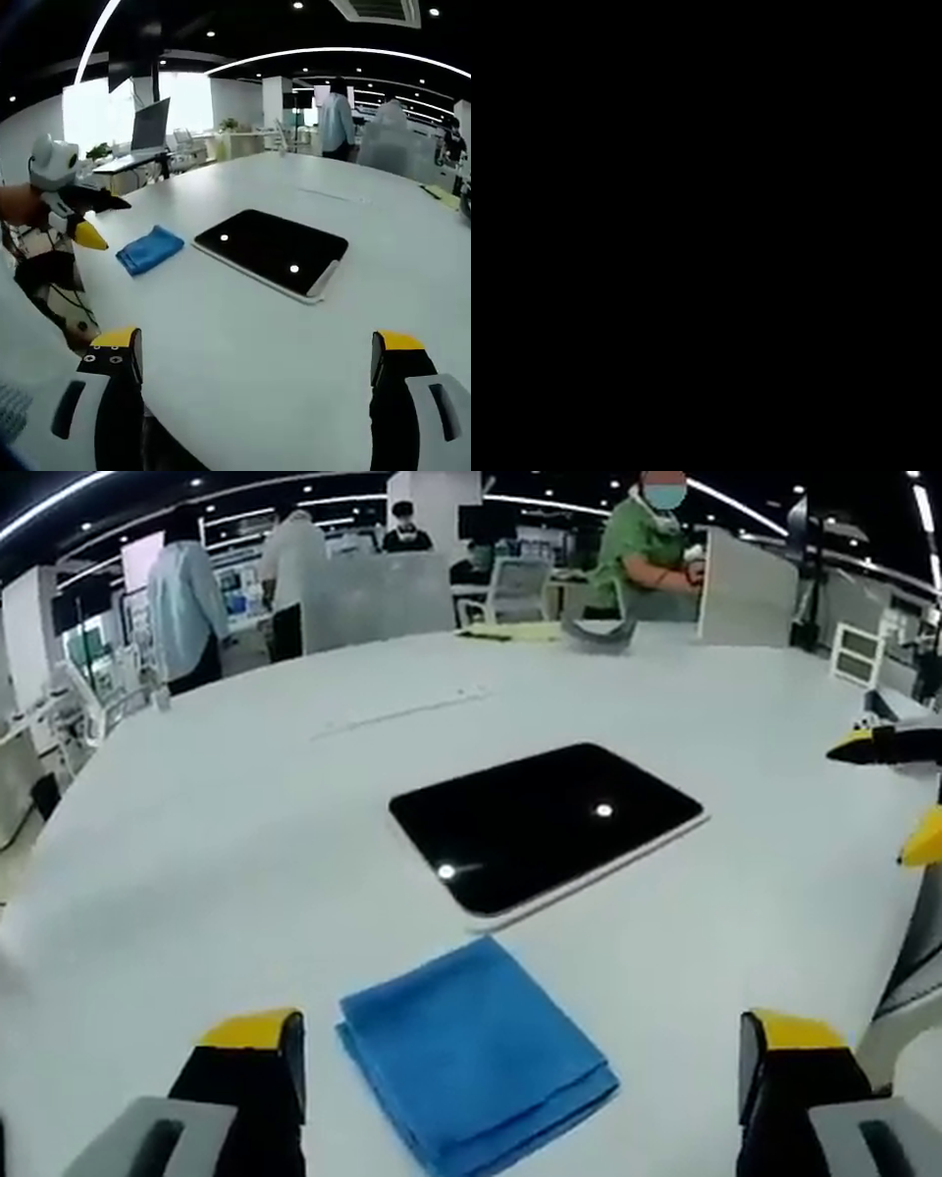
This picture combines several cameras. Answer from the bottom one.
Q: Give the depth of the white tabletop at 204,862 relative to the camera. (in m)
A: Roughly 0.31 metres
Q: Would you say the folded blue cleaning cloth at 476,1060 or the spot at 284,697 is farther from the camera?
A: The spot at 284,697
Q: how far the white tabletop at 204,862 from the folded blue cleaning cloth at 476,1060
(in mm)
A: Roughly 279 millimetres
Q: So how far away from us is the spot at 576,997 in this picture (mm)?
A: Roughly 201 millimetres
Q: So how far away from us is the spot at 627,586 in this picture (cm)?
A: Roughly 141 centimetres
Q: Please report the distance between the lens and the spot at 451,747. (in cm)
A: Roughly 45 centimetres
